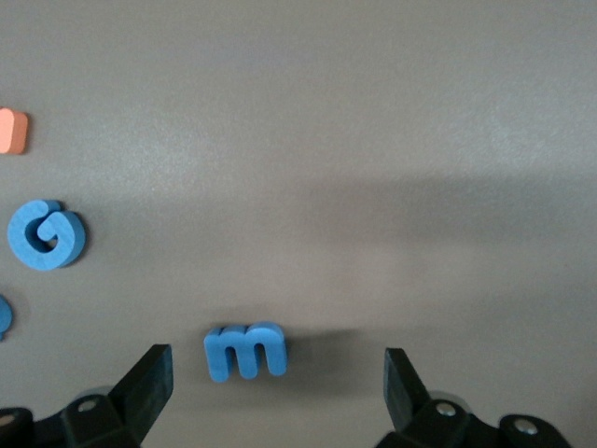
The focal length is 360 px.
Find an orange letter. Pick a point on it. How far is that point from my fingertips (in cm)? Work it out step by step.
Where the fingertips would meet: pixel (278, 364), depth ≈ 16.4 cm
Orange letter: pixel (12, 131), depth ≈ 16.0 cm
Forward = object depth - fingertip depth = 16.0 - 16.4 = -0.4 cm
Right of the fingertips ≈ -11.9 cm
Down from the fingertips ≈ -10.5 cm
Straight-line distance = √(forward² + right² + down²) = √((-0.4)² + (-11.9)² + (-10.5)²) = 15.9 cm
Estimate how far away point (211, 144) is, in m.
0.16
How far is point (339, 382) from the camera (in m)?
0.17
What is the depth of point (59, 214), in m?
0.16
